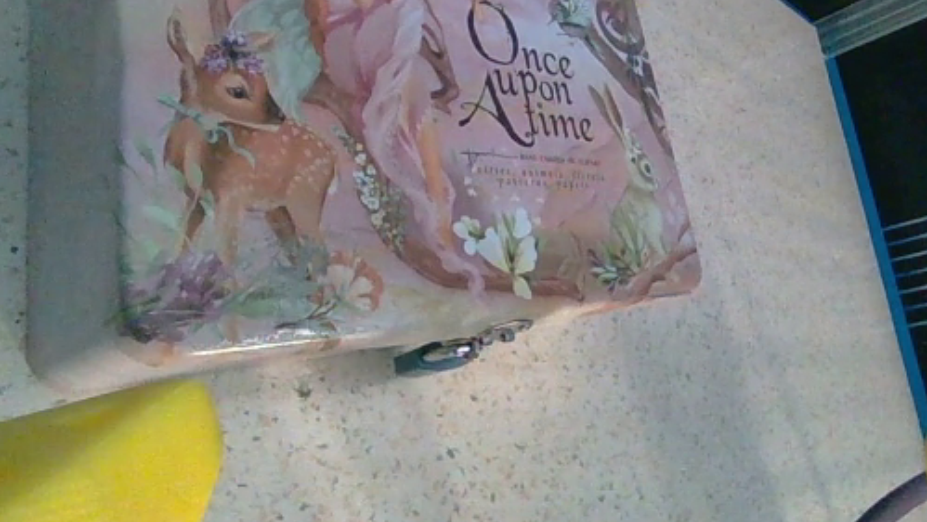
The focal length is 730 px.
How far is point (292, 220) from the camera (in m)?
0.192
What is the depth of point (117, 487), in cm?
7.5
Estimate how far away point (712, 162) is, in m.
0.565
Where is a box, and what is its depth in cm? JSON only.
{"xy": [344, 104], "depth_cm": 21.7}
